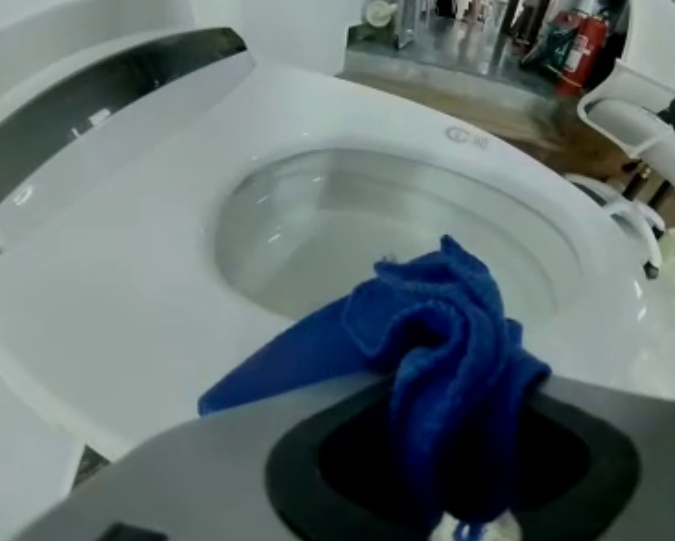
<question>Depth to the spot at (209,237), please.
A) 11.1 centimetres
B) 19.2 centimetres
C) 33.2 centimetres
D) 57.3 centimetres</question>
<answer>B</answer>
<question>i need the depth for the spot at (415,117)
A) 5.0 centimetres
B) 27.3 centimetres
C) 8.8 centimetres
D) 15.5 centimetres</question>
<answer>B</answer>
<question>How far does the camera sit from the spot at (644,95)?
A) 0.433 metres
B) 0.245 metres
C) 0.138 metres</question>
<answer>A</answer>
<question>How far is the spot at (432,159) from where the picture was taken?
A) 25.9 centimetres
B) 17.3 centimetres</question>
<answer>A</answer>
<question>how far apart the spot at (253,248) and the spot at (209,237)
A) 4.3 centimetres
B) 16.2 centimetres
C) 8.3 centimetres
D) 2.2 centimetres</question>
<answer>B</answer>
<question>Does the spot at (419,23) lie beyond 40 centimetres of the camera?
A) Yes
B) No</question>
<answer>A</answer>
